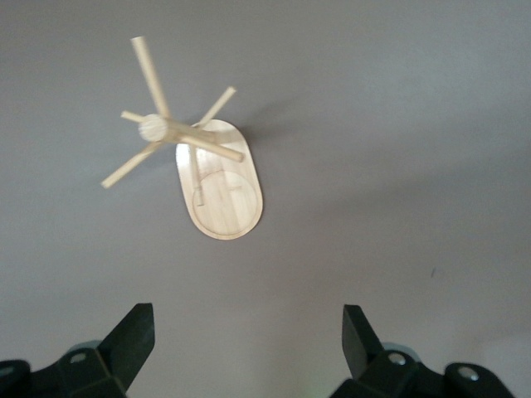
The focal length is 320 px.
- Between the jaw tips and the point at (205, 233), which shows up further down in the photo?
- The jaw tips.
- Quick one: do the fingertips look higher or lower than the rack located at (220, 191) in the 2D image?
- Lower.
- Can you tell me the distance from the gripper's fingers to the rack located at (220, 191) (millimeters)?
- 437 millimeters.
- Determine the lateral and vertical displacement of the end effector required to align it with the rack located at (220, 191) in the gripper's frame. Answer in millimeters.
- 78 millimeters to the left, 44 millimeters up.
